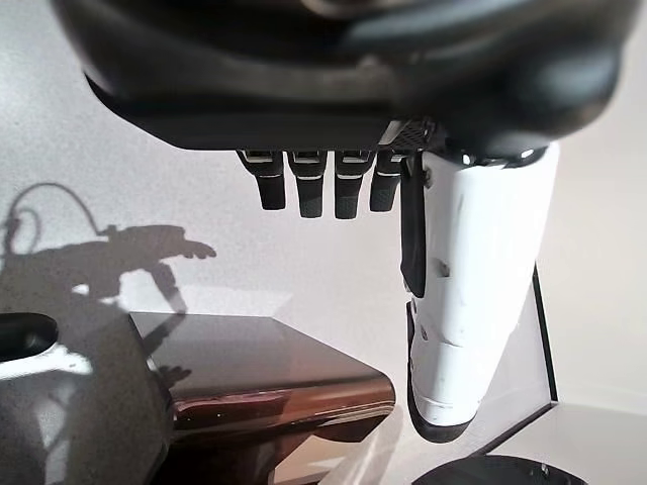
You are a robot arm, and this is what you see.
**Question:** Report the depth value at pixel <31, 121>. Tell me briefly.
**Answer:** Looks like 534 mm.

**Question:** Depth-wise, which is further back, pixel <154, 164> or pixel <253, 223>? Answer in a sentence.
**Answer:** I think pixel <253, 223>.

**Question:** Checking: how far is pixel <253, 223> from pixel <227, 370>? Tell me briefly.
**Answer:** Close to 437 mm.

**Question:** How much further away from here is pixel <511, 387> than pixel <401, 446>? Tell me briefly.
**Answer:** Approximately 408 mm.

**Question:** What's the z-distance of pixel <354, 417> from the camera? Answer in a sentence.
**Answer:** It's 391 mm away.

